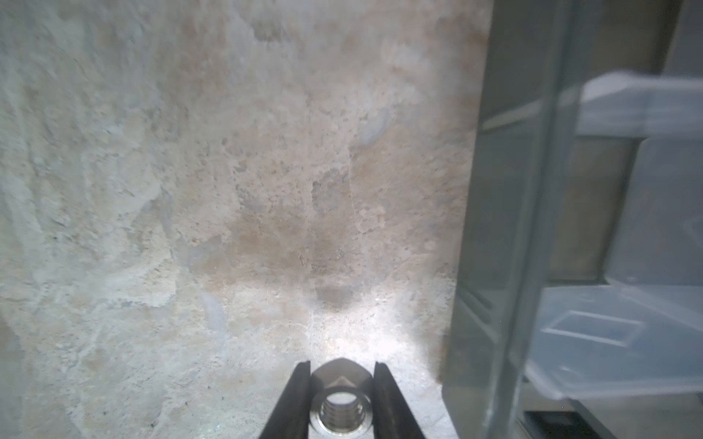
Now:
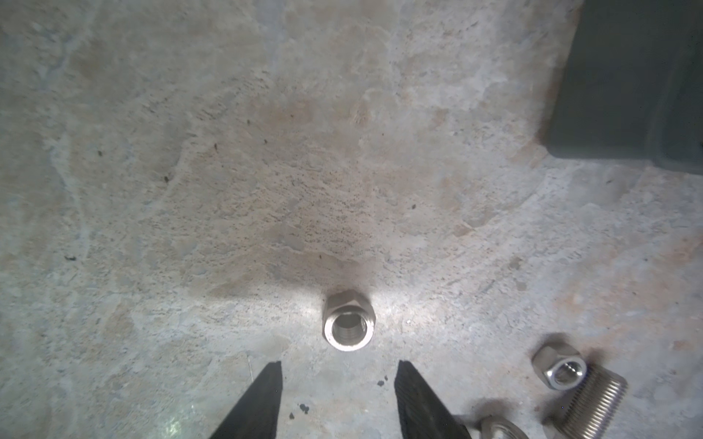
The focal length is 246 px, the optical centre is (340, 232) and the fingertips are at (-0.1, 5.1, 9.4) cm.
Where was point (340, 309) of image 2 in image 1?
out of view
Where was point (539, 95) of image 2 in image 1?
[435, 353]
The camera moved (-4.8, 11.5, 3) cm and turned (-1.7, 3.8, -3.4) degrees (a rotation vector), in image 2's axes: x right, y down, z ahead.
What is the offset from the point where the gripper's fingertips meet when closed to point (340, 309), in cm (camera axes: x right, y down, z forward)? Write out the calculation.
In image 1: out of view, so can't triangulate
Depth ≈ 11.7 cm
Right of the camera ≈ 0.0 cm
Down from the camera ≈ 3.4 cm
From the fingertips = (right, down, depth) − fingertips = (0.0, 3.4, 11.7) − (-0.1, 5.1, 9.4) = (0.1, -1.7, 2.3) cm
Between the fingers? no
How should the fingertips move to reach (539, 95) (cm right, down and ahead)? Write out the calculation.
In image 1: (435, 353)
Lens distortion: small
Without the rotation = (435, 353) rotated by (1.7, -3.8, 3.4) degrees = (409, 346)
Disparity in y = 346 − 95 = 251 px
Pixels from centre = 346 − 232 = 114 px
Depth = (focal length × move down − pixels from centre × move ahead) ÷ disparity = (246 × 11.5 − 114 × 3) ÷ 251 = (2829 − 342) ÷ 251 = 2487 ÷ 251 = 9.9 cm
Right of the camera ≈ 8.1 cm
Down from the camera ≈ -5.2 cm
From the fingertips = (right, down, depth) − fingertips = (8.1, -5.2, 9.9) − (-0.1, 5.1, 9.4) = (8.2, -10.3, 0.5) cm
Between the fingers? no
